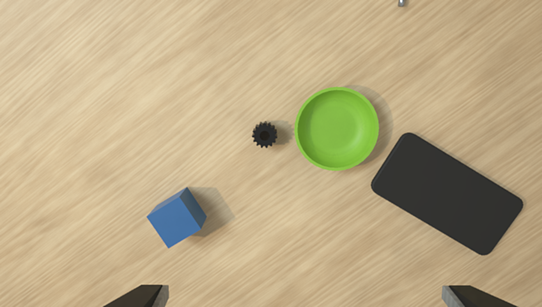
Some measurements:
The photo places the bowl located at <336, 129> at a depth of 16.7 in.
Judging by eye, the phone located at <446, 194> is 17.0 in from the camera.
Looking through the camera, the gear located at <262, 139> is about 16.2 in away.
